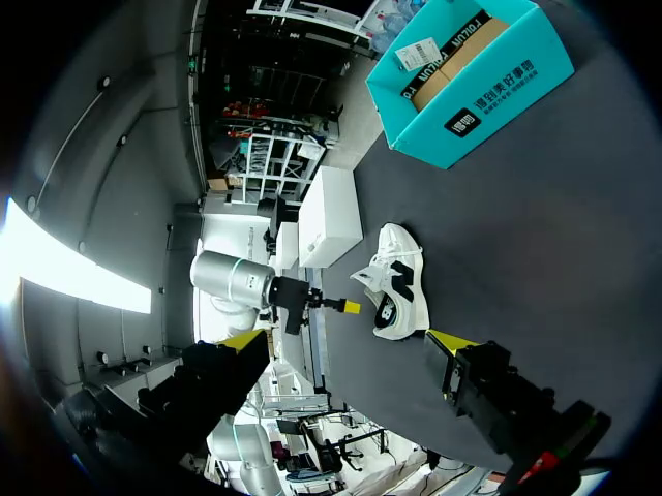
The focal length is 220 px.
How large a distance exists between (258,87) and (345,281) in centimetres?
575.5

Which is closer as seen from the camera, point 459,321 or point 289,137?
point 459,321

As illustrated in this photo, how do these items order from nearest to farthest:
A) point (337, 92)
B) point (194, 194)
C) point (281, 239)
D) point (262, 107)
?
point (281, 239)
point (262, 107)
point (337, 92)
point (194, 194)

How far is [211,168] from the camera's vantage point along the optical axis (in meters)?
3.997

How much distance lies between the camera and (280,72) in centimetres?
369.1

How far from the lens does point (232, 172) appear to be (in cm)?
356.0

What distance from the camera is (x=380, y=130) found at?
6.785 feet

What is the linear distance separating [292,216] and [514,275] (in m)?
3.811

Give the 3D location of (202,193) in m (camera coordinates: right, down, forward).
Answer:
(-3.667, -1.538, 4.479)

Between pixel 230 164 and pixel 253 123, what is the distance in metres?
1.062

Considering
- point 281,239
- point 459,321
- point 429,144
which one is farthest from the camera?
point 281,239

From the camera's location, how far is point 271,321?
4.012m

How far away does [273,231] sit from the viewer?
12.574 feet

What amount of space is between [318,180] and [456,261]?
0.624m

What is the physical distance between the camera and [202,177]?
13.384ft

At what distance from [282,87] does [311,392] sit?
615.1 cm

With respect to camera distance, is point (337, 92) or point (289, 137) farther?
point (337, 92)

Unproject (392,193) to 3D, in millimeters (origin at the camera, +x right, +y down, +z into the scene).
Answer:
(134, -178, 612)

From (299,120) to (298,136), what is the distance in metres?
0.291

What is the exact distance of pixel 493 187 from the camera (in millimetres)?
318

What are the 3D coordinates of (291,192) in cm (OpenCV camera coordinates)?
(-138.4, -153.5, 514.3)

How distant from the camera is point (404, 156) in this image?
55.6 cm

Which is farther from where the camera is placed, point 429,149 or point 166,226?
point 166,226
